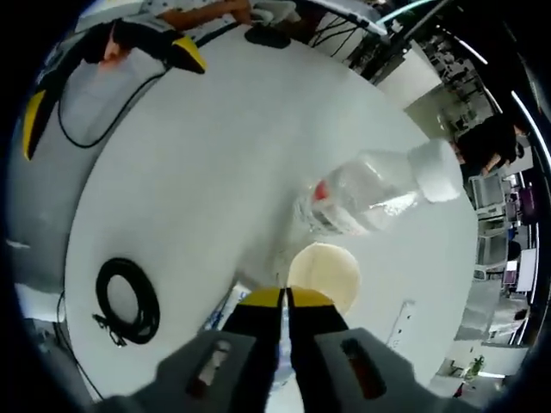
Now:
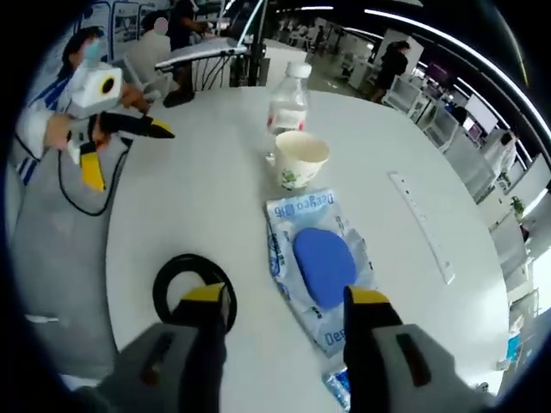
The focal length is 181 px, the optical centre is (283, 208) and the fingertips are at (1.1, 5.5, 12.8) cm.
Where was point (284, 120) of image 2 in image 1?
[336, 220]
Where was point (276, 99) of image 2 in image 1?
[348, 187]
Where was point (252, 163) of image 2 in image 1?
[271, 206]
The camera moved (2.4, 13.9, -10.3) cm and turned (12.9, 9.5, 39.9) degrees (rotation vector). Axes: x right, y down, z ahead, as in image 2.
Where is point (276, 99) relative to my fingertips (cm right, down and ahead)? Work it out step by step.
Match in image 1: (348, 187)
Lens distortion: too large to triangulate
Depth ≈ 22.0 cm
Right of the camera ≈ -0.9 cm
Down from the camera ≈ -15.3 cm
Offset = (right, down, depth) − fingertips = (-0.9, -15.3, 22.0) − (1.1, 5.5, 12.8) = (-2.0, -20.8, 9.2) cm
Between the fingers? no
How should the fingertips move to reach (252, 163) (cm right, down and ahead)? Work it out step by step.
Match in image 1: (271, 206)
Lens distortion: small
Corrected for the turn = (271, 206) rotated by (-12.9, -9.5, -39.9) degrees = (258, 264)
Shift in y = 264 − 163 = 101 px
Pixels from centre = 264 − 208 = 56 px
Depth = (focal length × move down − pixels from centre × move ahead) ÷ shift = (181 × 13.9 − 56 × (-10.3)) ÷ 101 = (2515.9 − (-576.8)) ÷ 101 = 3092.7 ÷ 101 = 30.6 cm
Right of the camera ≈ -5.4 cm
Down from the camera ≈ -7.8 cm
Offset = (right, down, depth) − fingertips = (-5.4, -7.8, 30.6) − (1.1, 5.5, 12.8) = (-6.5, -13.3, 17.8) cm
Between the fingers? no
